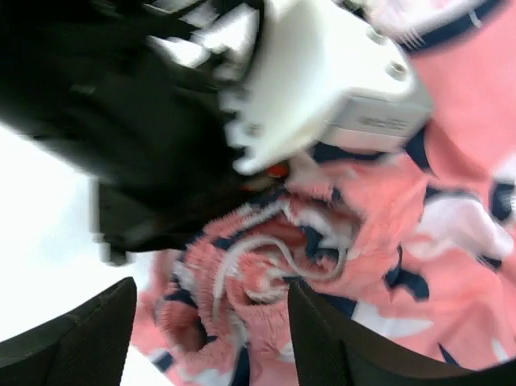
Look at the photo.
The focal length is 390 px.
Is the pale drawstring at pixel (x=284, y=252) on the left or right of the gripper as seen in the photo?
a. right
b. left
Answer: a
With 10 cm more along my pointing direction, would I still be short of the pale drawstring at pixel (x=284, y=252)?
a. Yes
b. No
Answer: b
